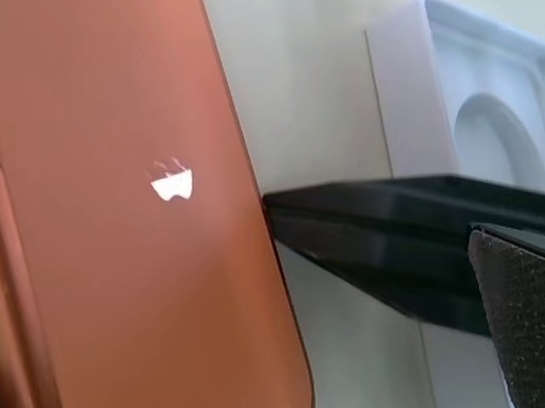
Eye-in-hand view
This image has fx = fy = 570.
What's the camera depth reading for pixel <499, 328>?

9.4 cm

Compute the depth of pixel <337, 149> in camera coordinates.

17.2 cm

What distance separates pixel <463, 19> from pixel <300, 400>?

14.6 cm

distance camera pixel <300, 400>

12.5 cm

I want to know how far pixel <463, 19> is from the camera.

20.2 cm

